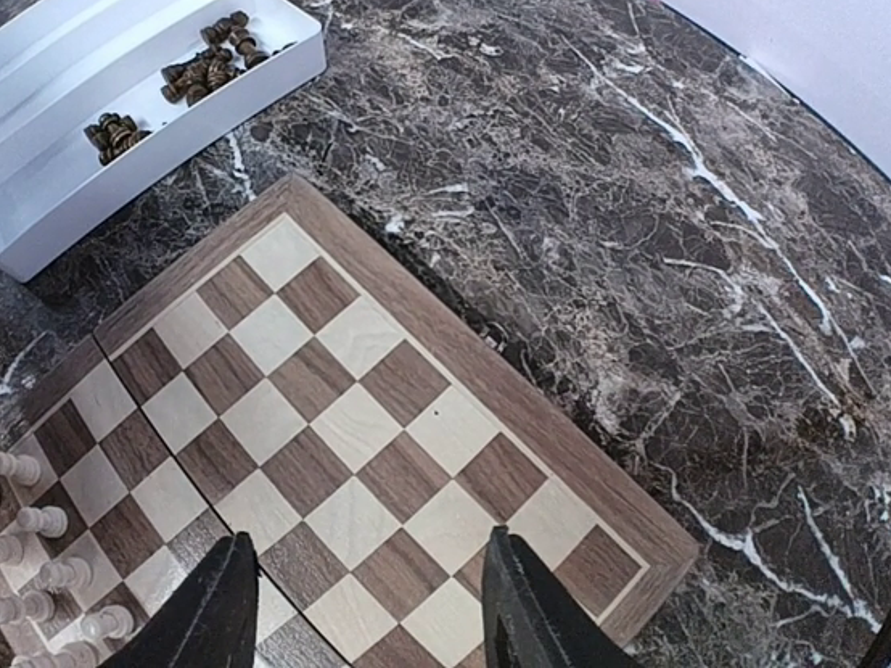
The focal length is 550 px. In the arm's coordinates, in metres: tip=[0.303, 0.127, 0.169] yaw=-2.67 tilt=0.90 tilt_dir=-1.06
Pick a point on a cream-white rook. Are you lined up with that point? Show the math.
Cream-white rook: at (23, 470)
Going straight down, the gripper lands at: (387, 547)
Gap right in the picture ≈ -0.182 m
Gap up in the picture ≈ 0.021 m
Picture right, in the arm's axes = (cos(yaw), sin(yaw)) = (cos(-2.67), sin(-2.67)) = (-0.891, -0.454)
Picture up, in the arm's axes = (-sin(yaw), cos(yaw)) = (0.454, -0.891)
Move = gap right × picture right + gap up × picture up = -0.182 × (-0.891, -0.454) + 0.021 × (0.454, -0.891) = (0.172, 0.064) m
Target = tip + move = (0.303, 0.127) + (0.172, 0.064) = (0.475, 0.191) m
Length of the move = √(0.172² + 0.064²) = 0.184 m
Lined up (within 0.02 m)? 0.184 ≥ 0.02, so no
